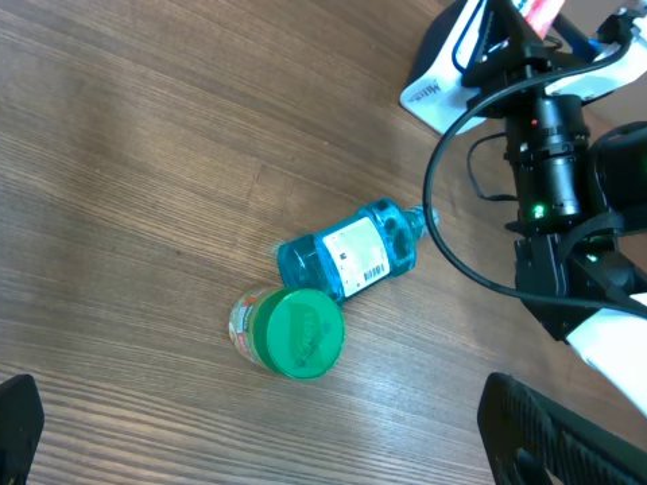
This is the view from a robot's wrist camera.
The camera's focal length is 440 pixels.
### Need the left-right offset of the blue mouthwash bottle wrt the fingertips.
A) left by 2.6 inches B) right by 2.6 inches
B

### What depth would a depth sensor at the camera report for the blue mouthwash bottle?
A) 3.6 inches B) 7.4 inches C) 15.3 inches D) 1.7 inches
C

